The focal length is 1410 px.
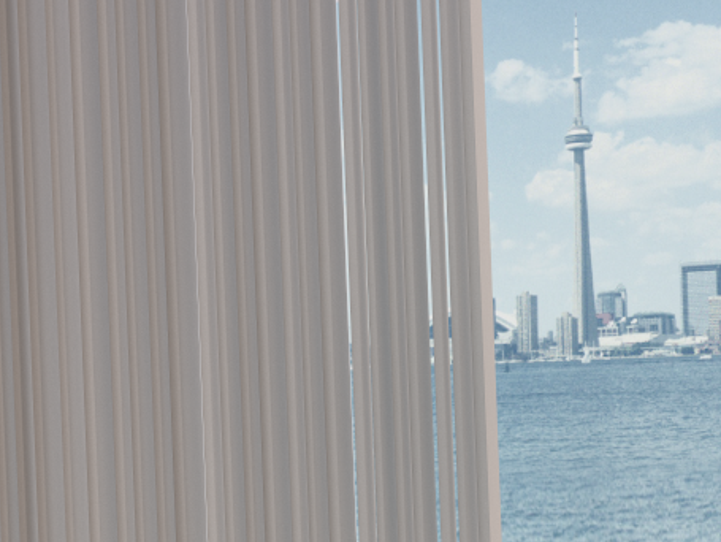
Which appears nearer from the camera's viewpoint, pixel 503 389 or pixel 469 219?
pixel 469 219

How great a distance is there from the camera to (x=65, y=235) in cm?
187

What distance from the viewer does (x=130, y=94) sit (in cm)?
190

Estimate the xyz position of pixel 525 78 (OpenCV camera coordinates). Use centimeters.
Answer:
(371, -431, 3219)

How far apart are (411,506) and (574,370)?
29.9 meters

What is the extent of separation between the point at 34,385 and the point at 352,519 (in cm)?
47

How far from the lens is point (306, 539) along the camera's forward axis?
1909mm

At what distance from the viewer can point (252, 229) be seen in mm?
1941

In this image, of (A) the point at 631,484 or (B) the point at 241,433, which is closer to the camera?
(B) the point at 241,433

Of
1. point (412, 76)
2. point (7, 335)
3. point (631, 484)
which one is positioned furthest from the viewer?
point (631, 484)

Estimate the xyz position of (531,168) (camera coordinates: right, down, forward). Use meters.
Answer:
(3.86, -2.28, 32.03)

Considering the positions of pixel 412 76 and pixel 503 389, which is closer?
pixel 412 76

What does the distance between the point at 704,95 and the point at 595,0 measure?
3.27 meters

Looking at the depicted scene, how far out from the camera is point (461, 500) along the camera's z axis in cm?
193

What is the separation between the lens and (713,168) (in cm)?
3059

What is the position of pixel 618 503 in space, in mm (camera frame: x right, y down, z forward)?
(5717, 5135, 30870)

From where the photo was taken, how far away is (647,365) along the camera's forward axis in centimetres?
3084

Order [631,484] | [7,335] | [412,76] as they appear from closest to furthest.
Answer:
1. [7,335]
2. [412,76]
3. [631,484]

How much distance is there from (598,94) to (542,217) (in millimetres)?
2956

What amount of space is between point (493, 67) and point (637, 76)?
3287 millimetres

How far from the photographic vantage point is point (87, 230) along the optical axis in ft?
6.14

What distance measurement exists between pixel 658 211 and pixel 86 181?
29.9 meters

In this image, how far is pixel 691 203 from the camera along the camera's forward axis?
30722 mm
